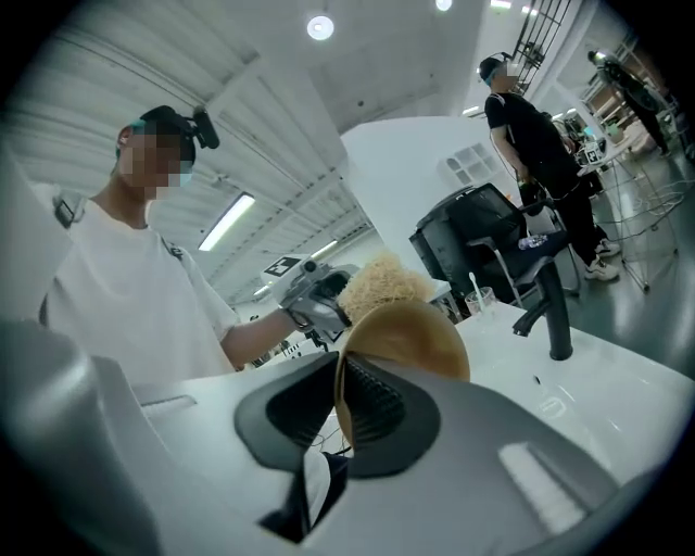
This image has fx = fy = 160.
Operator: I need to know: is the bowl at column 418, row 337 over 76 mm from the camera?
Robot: yes
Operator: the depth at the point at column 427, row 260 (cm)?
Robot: 177.3 cm
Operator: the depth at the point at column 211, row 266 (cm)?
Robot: 307.9 cm
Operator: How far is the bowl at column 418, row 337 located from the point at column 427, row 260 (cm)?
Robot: 188.1 cm
